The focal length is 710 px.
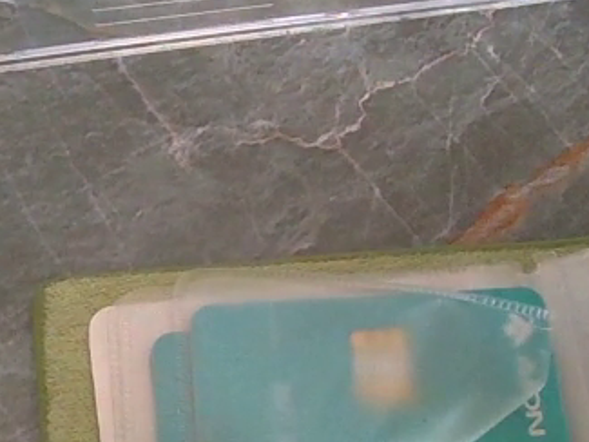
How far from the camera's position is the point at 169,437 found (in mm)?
96

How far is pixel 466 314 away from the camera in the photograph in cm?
10.8

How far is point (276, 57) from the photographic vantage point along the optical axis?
13.0 centimetres

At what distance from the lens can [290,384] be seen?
9.8 centimetres

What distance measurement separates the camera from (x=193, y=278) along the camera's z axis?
0.361ft

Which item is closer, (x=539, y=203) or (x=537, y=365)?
(x=537, y=365)

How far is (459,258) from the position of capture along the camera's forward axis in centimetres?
12.2

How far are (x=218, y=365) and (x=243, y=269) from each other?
1.9cm

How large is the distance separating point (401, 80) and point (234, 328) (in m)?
0.058

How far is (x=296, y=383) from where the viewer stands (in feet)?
0.323

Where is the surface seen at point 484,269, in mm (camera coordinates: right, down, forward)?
(32, 8, 120)

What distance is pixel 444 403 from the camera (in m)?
0.100

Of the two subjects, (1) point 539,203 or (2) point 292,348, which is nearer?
(2) point 292,348

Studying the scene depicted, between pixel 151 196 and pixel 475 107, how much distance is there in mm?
62

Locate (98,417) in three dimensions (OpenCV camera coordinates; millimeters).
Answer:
(-28, 28, 97)

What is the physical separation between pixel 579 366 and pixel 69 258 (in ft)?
0.261

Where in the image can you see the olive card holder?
(62, 406)
